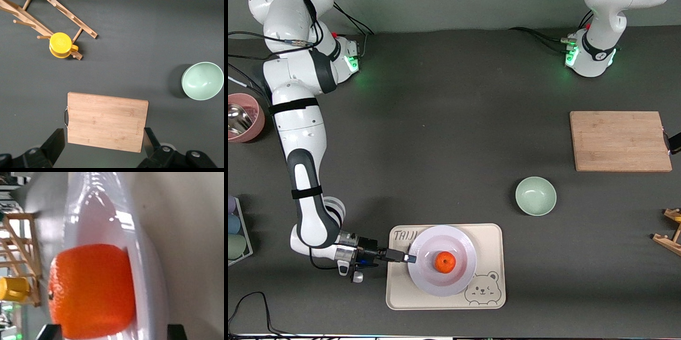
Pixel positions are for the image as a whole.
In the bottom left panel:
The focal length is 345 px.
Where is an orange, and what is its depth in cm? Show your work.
Location: (94, 291)
Edges: (86, 244), (96, 338)
Apparent size = √((96 − 86)² + (338 − 244)²) = 95 px
True size ≈ 6.4 cm
Distance from the camera = focal length × true size ÷ apparent size = 345 × 6.4 ÷ 95 = 23.2 cm
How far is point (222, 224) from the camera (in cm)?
15.3
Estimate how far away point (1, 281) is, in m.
0.96
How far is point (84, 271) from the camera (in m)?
0.23
